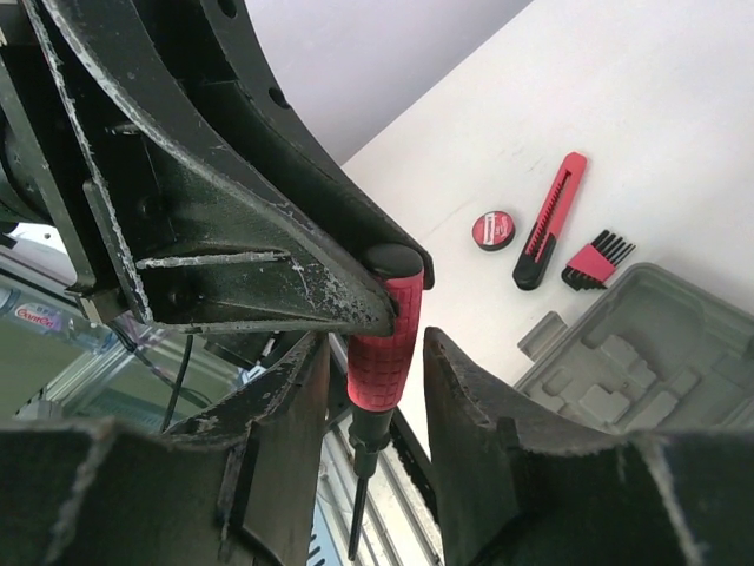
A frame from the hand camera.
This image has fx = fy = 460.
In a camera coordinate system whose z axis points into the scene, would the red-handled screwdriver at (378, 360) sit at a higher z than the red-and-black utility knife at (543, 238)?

No

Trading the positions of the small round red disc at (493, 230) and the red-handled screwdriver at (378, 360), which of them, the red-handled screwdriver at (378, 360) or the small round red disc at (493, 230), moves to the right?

The red-handled screwdriver

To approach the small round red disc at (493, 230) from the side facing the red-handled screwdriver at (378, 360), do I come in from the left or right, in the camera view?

Left

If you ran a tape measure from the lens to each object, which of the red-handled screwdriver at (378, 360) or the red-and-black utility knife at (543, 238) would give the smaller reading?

The red-handled screwdriver

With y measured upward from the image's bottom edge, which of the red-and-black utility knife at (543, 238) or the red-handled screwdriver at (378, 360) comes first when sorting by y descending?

The red-and-black utility knife

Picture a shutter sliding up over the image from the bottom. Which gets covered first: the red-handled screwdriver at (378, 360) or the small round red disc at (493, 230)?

The red-handled screwdriver

